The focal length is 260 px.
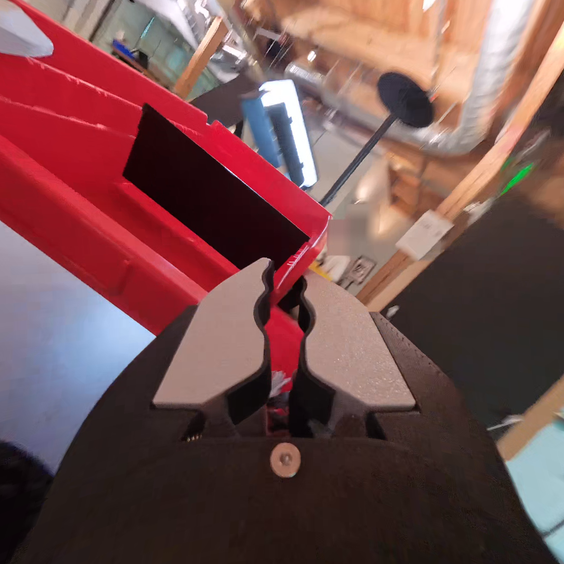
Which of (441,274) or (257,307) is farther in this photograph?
(441,274)

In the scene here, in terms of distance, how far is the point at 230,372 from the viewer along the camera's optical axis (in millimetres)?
72

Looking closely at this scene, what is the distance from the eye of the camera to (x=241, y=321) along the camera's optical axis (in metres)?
0.089

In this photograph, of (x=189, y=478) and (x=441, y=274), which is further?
(x=441, y=274)

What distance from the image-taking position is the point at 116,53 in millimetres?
3492

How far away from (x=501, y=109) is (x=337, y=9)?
2564 mm

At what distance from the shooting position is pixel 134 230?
8.89 inches

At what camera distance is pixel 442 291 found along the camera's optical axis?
0.533 meters

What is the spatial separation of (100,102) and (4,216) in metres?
0.138

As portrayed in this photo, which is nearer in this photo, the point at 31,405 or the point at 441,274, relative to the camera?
the point at 31,405

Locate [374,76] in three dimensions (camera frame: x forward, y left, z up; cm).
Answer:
(340.2, -123.3, 271.6)

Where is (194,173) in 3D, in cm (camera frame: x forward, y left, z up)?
(23.4, 7.8, 9.8)

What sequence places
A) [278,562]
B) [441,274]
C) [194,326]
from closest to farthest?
1. [278,562]
2. [194,326]
3. [441,274]

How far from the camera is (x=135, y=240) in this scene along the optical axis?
120 millimetres

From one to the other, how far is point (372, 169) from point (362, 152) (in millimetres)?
3813

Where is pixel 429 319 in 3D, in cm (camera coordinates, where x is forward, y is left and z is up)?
(51.9, -30.0, -7.7)

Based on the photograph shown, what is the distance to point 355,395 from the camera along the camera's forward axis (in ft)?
0.215

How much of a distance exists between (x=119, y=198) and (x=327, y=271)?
8.114 feet

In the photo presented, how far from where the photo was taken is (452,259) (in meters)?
0.551

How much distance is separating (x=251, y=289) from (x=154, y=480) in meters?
0.067

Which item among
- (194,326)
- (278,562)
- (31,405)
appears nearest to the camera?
(278,562)

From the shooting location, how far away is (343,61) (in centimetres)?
359.8

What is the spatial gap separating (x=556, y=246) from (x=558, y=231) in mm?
38
